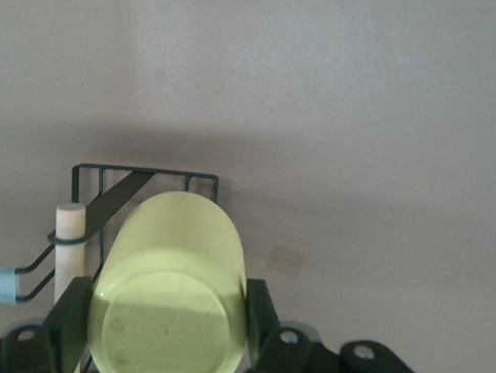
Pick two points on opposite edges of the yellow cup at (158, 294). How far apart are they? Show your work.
True span ≈ 5.5 cm
Edges: (93, 294), (246, 294)
Span in pixels = 246 - 93 = 153 px
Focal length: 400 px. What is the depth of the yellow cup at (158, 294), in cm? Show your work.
Depth = focal length × true span / span in pixels = 400 × 5.5 / 153 = 14.4 cm
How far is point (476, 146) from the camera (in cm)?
32.9
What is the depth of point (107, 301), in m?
0.137
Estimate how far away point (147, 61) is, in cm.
34.6
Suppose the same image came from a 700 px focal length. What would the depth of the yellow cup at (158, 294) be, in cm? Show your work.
Depth = focal length × true span / span in pixels = 700 × 5.5 / 153 = 25.2 cm
